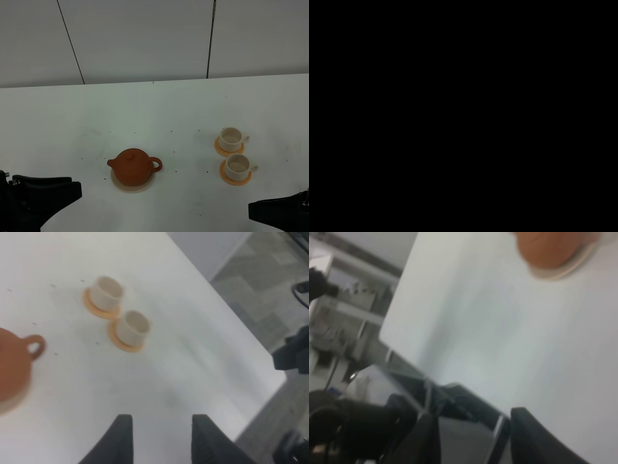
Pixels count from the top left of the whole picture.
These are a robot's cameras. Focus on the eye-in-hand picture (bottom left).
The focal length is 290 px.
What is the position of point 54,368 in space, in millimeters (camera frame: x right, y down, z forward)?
(-122, 27, 364)

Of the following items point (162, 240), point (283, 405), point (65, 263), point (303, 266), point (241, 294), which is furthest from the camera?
point (303, 266)

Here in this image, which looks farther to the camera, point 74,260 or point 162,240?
point 162,240

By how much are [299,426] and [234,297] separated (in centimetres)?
102.2

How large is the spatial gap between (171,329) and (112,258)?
0.171 metres

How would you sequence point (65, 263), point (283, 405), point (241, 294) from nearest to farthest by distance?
1. point (65, 263)
2. point (283, 405)
3. point (241, 294)

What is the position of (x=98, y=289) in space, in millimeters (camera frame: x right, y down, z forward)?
(-82, -85, 434)

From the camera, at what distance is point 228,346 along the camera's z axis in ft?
1.901

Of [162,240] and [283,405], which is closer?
[162,240]

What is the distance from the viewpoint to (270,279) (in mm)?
2756

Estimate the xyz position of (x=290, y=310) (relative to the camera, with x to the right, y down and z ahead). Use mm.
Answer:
(1206, -321, 2616)

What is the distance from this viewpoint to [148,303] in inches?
20.71

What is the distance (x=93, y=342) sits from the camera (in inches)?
16.29

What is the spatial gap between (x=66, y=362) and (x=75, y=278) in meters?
0.156

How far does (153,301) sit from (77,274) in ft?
0.460

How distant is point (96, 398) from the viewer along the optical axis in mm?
372

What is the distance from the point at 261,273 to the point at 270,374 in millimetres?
2368

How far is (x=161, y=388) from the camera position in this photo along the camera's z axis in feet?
1.422

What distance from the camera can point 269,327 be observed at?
2.271m

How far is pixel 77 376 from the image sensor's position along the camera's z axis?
0.374 metres

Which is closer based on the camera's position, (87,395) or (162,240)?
(87,395)

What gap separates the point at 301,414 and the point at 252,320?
748 mm

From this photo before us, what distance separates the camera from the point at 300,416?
1770 millimetres
